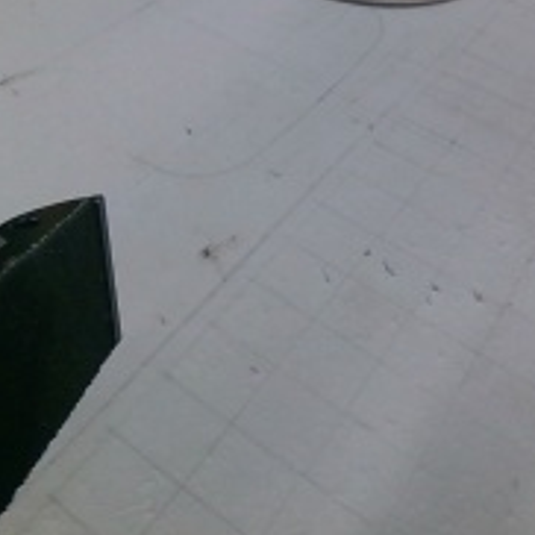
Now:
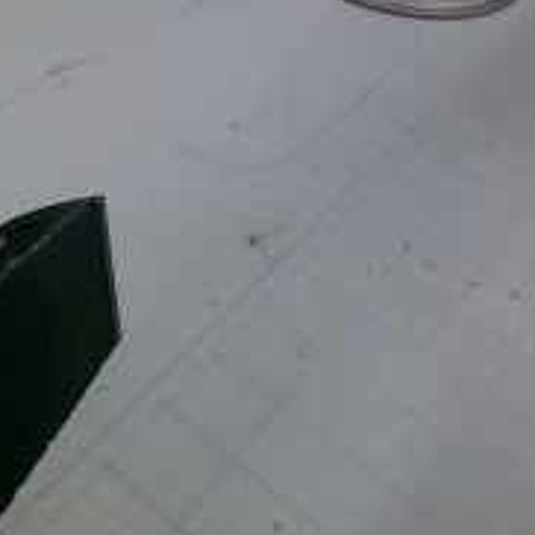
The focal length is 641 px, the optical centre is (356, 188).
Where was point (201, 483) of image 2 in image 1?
[148, 513]
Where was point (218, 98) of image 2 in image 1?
[174, 103]
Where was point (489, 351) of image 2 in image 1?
[450, 358]
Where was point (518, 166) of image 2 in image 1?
[485, 159]
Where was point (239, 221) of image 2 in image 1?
[193, 233]
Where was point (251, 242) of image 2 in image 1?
[205, 254]
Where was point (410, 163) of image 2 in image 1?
[372, 162]
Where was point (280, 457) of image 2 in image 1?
[231, 481]
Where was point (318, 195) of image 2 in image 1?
[276, 201]
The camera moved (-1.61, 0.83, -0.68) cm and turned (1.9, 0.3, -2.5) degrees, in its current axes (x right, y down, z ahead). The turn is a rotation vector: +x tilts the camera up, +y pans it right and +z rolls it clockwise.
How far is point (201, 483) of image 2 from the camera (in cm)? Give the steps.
Match in image 1: (148, 513)
Lens distortion: small
Without the rotation = (148, 513) rotated by (-1.9, -0.3, 2.5) degrees = (126, 531)
Disparity in x = 126 − 201 = -75 px
Pixels from centre = 126 − 356 = -230 px
Depth = (focal length × move right − pixels from centre × move ahead) ÷ disparity = (641 × (-1.61) − (-230) × (-0.68)) ÷ (-75) = (-1032.01 − 156.4) ÷ (-75) = -1188.41 ÷ (-75) = 15.8 cm
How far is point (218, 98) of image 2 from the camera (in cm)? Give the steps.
Match in image 1: (174, 103)
Lens distortion: small
Without the rotation = (174, 103) rotated by (-1.9, -0.3, 2.5) degrees = (175, 117)
Disparity in x = 175 − 218 = -43 px
Pixels from centre = 175 − 356 = -181 px
Depth = (focal length × move right − pixels from centre × move ahead) ÷ disparity = (641 × (-1.61) − (-181) × (-0.68)) ÷ (-43) = (-1032.01 − 123.08) ÷ (-43) = -1155.09 ÷ (-43) = 26.9 cm
